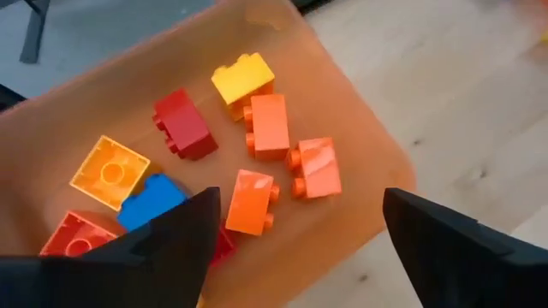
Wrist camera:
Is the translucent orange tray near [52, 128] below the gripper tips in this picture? no
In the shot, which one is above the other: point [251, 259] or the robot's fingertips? the robot's fingertips
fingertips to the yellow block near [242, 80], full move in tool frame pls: left: 29mm, up: 42mm, forward: 65mm
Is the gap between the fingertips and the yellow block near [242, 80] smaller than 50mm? no
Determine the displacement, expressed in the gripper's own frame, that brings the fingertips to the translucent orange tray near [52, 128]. left: 117mm, up: 23mm, forward: 30mm
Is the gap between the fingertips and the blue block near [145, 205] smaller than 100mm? yes
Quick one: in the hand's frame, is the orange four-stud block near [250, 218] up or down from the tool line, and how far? down: 22mm
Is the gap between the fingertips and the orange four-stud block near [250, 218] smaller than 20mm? no
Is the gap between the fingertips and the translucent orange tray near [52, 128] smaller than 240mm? yes
